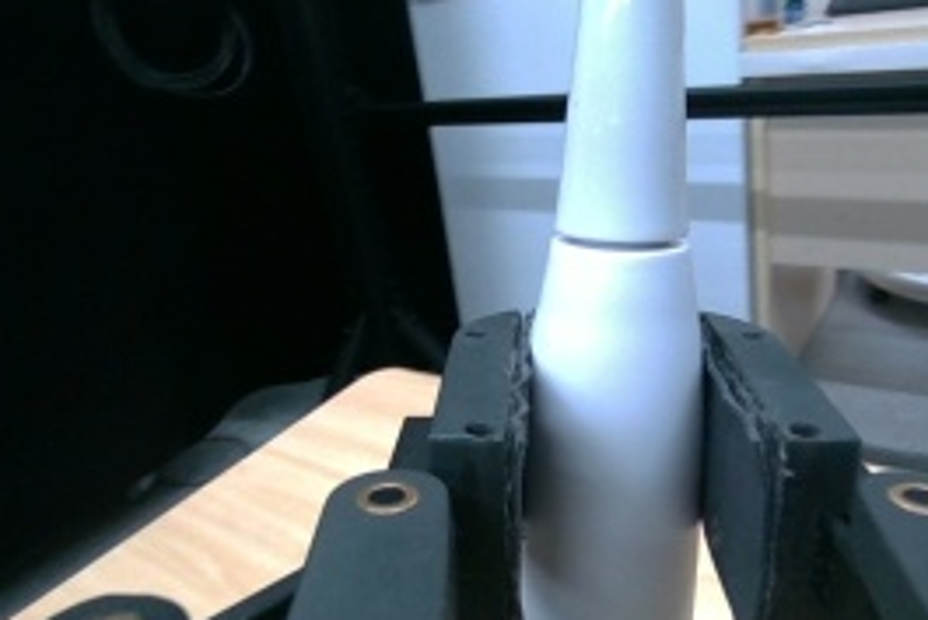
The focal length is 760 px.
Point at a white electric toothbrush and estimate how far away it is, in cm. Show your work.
Pixel: (618, 341)
Edge pixels: (534, 326), (698, 333)
Span in the image = √((698 - 534)² + (333 - 326)²) = 164 px
Real span ≈ 2.0 cm
Depth = focal length × real span / span in the image = 760 × 2.0 / 164 = 9.3 cm
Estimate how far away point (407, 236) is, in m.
1.53
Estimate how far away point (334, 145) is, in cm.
139.1
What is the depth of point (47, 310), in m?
1.21
